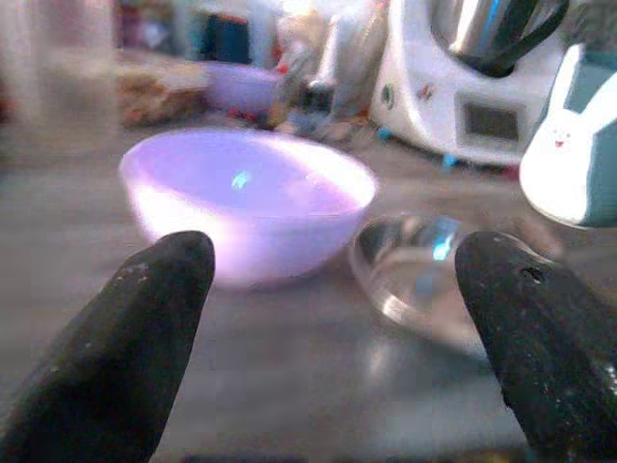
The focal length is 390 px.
1. distance the spot at pixel (x=344, y=349) and the spot at pixel (x=304, y=62)
I need it in meters.
The direct distance between the spot at pixel (x=344, y=349) and the spot at pixel (x=304, y=62) works out to 0.592 metres.
2. distance the spot at pixel (x=122, y=70) and the spot at pixel (x=384, y=60)
I need it in meters.
The direct distance between the spot at pixel (x=122, y=70) and the spot at pixel (x=384, y=60) works out to 0.395 metres.
3. distance the spot at pixel (x=417, y=92) and the spot at pixel (x=408, y=448)
I need it in meters.
The direct distance between the spot at pixel (x=417, y=92) and the spot at pixel (x=408, y=448) works out to 0.500 metres.
4. Please tell me the depth of the spot at pixel (x=122, y=70) as seen from the camera. I need it in meters.
The spot at pixel (x=122, y=70) appears at a camera distance of 0.405 metres.
5. What's the range from the camera to the spot at pixel (x=304, y=62) (meters)?
Looking through the camera, the spot at pixel (x=304, y=62) is about 0.666 metres away.
